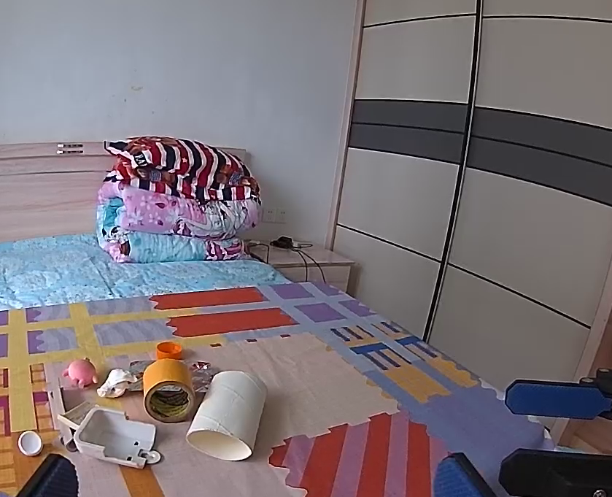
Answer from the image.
> how far away is the yellow tape roll located at x=168, y=392 from the camera in this shot
39.5 centimetres
> Is the white foam box located at x=114, y=436 at a shallower depth than the wardrobe located at x=486, y=144? Yes or no?
Yes
> Not the pixel distance, the real one: how far is the white cardboard tube located at x=229, y=414 from the yellow tape roll located at x=168, y=392?
7.8 centimetres
> Which one is less deep in the scene, the small white cap located at x=30, y=443 or the pink toy located at x=81, y=373?
The small white cap
> I need the actual distance from the small white cap located at x=30, y=443 to the pink toy located at x=81, y=373, not the on-screen one.
10.5 centimetres
